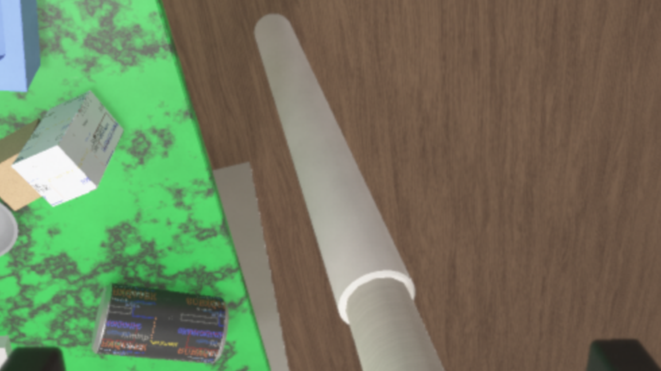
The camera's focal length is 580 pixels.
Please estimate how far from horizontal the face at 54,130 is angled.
90°
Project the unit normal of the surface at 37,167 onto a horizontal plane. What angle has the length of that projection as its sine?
13°
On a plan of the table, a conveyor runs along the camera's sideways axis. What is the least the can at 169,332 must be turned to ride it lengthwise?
23°
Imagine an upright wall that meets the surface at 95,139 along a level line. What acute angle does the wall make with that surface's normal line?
77°
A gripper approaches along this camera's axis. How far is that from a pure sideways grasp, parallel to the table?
52°
